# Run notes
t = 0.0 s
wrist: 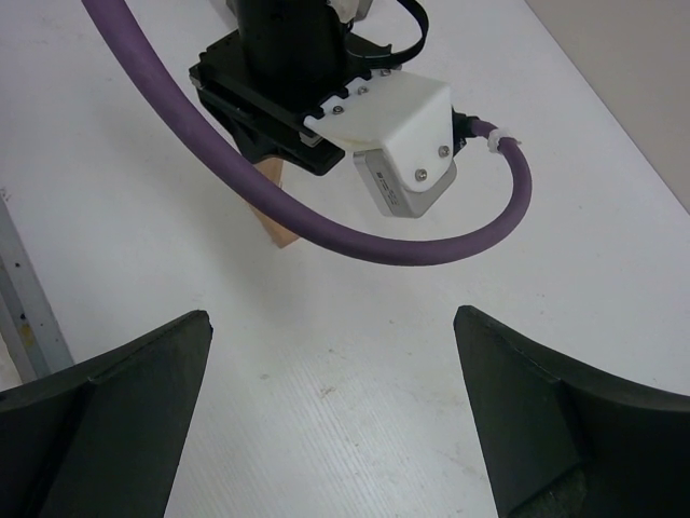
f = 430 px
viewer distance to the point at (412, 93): 0.203 metres
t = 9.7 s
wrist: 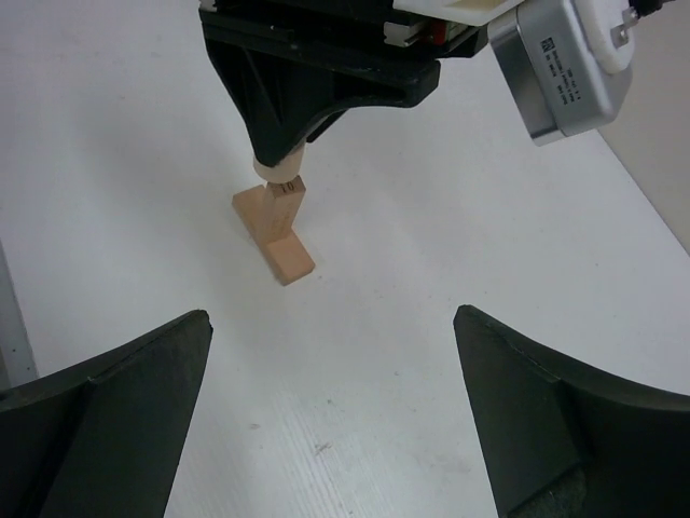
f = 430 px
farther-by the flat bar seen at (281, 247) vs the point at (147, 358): 0.256 metres
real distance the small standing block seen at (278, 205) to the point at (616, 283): 0.403 metres
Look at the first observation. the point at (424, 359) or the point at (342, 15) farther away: the point at (424, 359)
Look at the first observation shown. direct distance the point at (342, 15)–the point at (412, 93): 0.049 metres
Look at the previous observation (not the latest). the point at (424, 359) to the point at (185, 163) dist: 0.281 metres
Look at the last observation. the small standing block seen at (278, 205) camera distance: 0.300 metres
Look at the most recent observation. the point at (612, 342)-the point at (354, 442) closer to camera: the point at (354, 442)
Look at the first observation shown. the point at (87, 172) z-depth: 0.361 metres
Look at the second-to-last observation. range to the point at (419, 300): 0.404 metres
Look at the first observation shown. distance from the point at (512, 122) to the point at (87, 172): 0.466 metres
